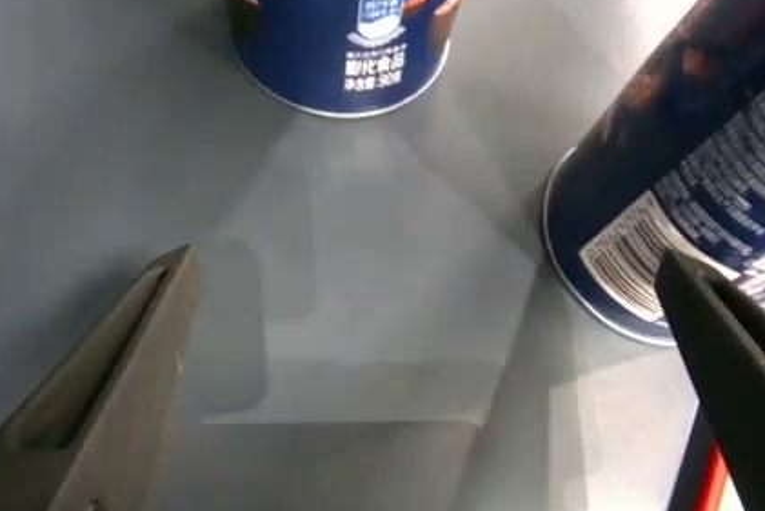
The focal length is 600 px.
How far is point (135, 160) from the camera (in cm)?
16.5
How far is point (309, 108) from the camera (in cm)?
17.1
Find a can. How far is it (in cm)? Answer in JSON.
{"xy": [342, 22], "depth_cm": 13.8}
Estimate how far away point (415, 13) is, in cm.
14.0
